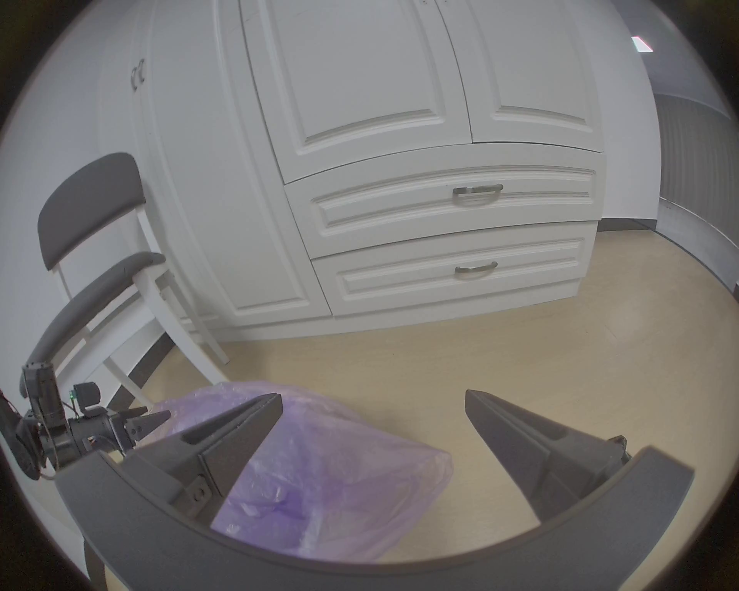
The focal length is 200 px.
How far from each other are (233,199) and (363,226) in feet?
1.08

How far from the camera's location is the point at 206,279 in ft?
1.75

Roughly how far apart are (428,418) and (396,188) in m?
0.46

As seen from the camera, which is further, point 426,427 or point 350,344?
point 350,344

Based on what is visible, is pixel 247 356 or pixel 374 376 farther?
pixel 247 356

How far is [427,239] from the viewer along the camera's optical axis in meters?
0.43

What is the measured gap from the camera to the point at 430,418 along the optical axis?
1.145 feet

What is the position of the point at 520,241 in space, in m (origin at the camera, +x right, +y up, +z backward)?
(0.367, 0.132, -0.404)

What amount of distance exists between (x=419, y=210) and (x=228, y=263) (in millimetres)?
530

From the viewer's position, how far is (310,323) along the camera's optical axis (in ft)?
2.00

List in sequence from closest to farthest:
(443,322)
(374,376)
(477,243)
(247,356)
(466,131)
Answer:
(466,131), (477,243), (374,376), (443,322), (247,356)

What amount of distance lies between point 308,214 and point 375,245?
16.5cm

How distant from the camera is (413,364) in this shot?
0.47 meters

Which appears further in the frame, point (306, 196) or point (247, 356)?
point (247, 356)

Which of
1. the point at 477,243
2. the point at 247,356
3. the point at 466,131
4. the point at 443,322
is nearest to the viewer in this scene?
the point at 466,131

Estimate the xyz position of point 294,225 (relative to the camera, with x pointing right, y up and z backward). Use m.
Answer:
(-0.173, 0.163, -0.430)

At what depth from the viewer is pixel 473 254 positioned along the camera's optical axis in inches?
17.24

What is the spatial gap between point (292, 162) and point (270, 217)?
0.442 feet

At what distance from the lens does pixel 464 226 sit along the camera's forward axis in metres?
0.40

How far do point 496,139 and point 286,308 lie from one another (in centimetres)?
67.4

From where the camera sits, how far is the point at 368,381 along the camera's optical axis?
1.512 feet

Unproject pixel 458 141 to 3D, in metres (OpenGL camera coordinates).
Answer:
(0.172, 0.299, -0.308)

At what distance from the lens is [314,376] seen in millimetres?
503
